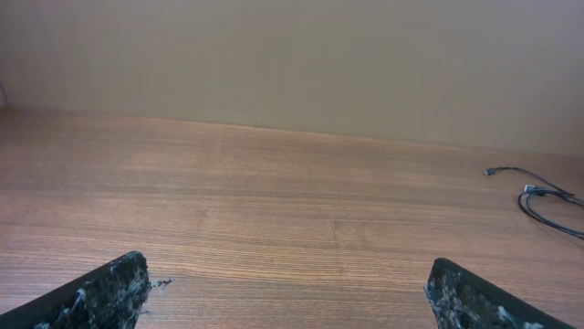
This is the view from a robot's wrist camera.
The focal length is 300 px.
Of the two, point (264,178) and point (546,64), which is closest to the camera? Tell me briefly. Of point (264,178) and point (546,64), nearest the camera position is point (264,178).
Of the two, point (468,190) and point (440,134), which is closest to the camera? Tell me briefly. Of point (468,190) and point (440,134), nearest the camera position is point (468,190).
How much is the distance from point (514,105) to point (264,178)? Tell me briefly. From point (514,105) to point (264,178) it is 21.4 inches.
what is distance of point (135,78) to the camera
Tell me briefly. The camera sees point (135,78) at a depth of 22.4 inches.
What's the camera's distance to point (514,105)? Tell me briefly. Measured from the camera, point (514,105) is 23.9 inches away.
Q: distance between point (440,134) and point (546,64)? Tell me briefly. A string stretched from point (440,134) to point (546,64) would measure 8.8 inches.
